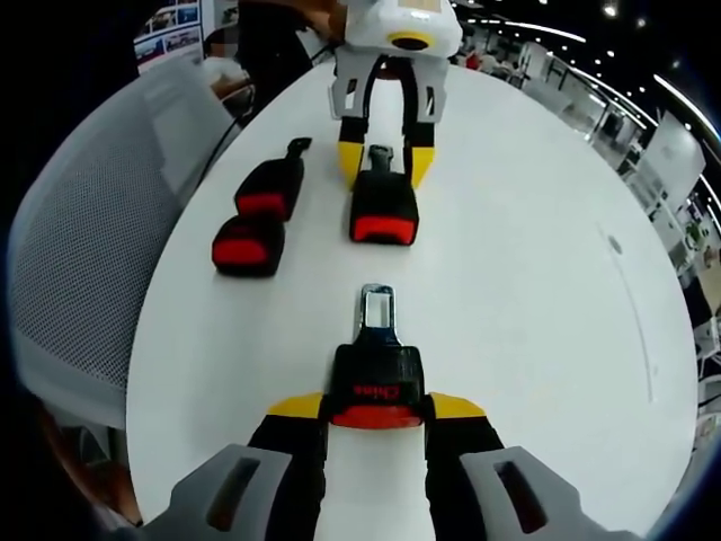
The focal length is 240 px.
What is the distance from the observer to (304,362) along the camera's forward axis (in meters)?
0.144

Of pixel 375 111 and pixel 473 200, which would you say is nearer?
pixel 473 200

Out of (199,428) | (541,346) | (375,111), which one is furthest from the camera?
(375,111)

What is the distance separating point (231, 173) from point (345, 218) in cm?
17.1

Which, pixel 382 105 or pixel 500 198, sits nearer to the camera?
pixel 500 198

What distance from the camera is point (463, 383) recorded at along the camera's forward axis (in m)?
0.142

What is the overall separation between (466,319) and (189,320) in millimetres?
215

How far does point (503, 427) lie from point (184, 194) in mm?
422

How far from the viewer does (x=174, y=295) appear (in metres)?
0.157

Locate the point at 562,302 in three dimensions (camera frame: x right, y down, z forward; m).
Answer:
(0.191, 0.022, 0.178)

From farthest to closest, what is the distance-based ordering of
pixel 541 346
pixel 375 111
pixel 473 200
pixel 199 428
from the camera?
pixel 375 111 > pixel 473 200 > pixel 541 346 > pixel 199 428

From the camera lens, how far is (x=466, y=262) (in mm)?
192

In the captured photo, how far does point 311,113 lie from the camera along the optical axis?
33.2 cm

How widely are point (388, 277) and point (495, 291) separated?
9.1cm

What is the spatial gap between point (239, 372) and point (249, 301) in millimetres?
53

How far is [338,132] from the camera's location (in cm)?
29.2

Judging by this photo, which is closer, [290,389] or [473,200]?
[290,389]

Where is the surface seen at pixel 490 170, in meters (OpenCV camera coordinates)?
(0.167, -0.149, 0.273)

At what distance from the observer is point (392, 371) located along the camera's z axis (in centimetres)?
11.8

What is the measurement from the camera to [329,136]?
284 millimetres

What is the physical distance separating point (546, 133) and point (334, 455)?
2.760 feet

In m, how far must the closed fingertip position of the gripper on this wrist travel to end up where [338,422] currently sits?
0.030

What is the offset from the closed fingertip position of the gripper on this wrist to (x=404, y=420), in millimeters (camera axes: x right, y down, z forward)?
(14, 11, -19)

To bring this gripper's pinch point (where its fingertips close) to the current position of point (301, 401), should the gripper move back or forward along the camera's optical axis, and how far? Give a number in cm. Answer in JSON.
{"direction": "back", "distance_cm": 3.4}

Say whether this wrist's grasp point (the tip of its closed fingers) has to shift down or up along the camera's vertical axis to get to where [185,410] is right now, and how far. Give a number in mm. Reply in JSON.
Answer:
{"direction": "down", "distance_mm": 32}

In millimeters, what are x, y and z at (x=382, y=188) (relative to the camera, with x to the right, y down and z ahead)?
(11, -75, 187)

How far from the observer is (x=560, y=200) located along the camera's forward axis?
268 mm
